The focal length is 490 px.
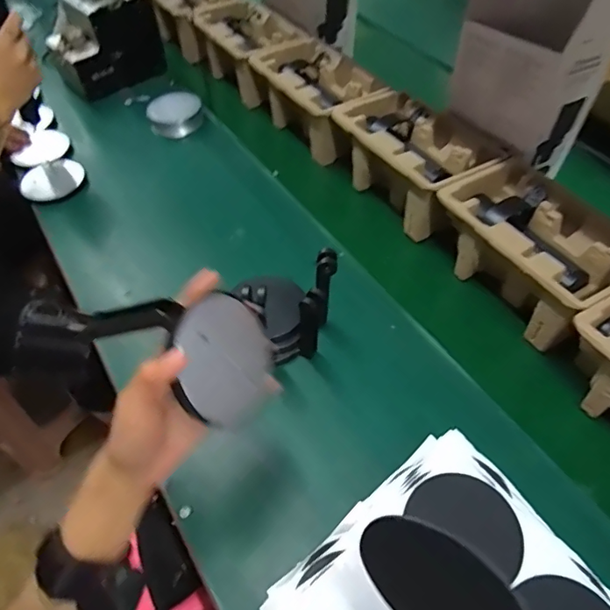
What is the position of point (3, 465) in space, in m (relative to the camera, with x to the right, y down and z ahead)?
(-0.741, 0.395, 1.205)

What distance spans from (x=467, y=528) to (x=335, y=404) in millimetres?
206

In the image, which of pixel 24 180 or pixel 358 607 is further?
pixel 24 180

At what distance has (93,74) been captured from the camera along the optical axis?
2.947ft

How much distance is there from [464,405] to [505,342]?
0.170 meters

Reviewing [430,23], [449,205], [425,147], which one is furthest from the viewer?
[430,23]

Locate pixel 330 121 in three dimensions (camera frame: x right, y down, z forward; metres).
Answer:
(0.039, -0.276, 0.738)

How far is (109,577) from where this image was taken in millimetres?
335

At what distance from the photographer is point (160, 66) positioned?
0.992 m

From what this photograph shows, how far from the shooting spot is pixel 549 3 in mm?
646

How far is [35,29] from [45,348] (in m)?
0.818

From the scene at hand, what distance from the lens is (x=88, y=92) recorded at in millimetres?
909

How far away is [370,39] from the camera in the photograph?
176.9cm

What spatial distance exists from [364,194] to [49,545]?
624 mm

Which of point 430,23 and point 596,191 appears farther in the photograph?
point 430,23

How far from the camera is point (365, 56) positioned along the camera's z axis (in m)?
1.813

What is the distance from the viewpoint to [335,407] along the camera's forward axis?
1.875ft

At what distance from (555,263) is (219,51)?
74.9 cm

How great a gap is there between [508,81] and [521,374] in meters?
0.384

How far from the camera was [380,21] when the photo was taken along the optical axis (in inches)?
67.61

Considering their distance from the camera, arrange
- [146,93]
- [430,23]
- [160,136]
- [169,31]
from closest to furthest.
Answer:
1. [160,136]
2. [146,93]
3. [169,31]
4. [430,23]

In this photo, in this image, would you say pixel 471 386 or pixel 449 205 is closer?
pixel 471 386

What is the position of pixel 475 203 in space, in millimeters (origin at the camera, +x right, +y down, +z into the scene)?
(209, -124, 601)
